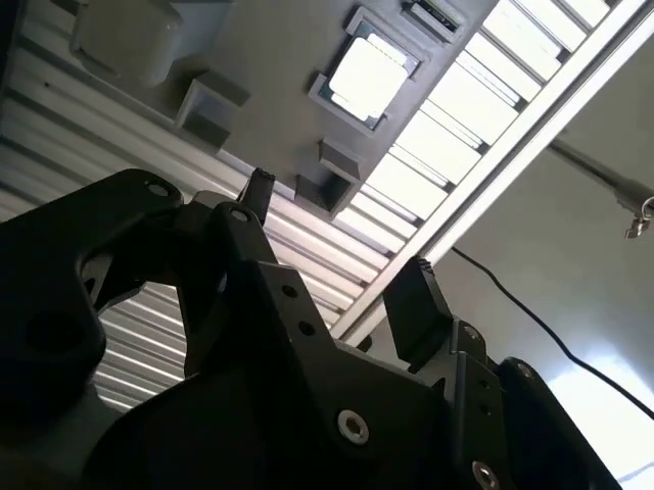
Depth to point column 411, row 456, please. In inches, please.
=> 2.7 inches.
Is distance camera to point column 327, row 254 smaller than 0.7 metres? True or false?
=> True
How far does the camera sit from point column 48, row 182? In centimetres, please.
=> 32.6 centimetres from the camera.
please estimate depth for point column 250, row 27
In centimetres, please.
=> It's about 26.4 centimetres away.
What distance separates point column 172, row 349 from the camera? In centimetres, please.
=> 42.9 centimetres.
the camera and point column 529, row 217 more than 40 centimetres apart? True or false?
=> True
